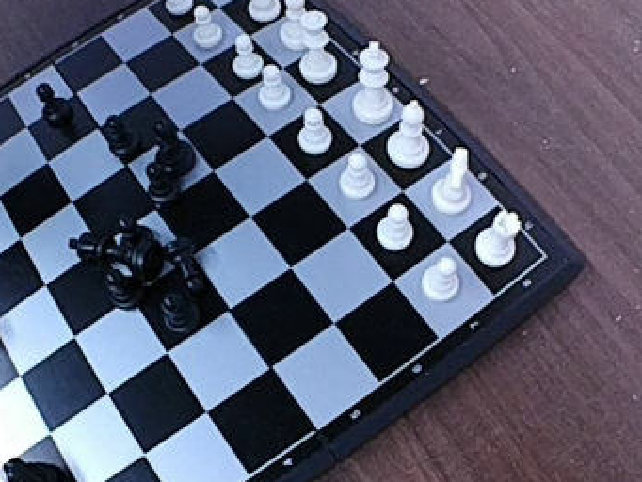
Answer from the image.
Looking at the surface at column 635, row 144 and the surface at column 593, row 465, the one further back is the surface at column 635, row 144.
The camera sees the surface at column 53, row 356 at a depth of 26.3 centimetres.
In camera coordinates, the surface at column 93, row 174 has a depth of 30.4 centimetres.
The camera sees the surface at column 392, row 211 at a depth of 26.5 centimetres.
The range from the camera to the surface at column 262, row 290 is 27.4 centimetres.
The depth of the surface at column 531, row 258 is 27.6 centimetres.
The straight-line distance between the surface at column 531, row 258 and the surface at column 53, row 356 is 21.7 centimetres.
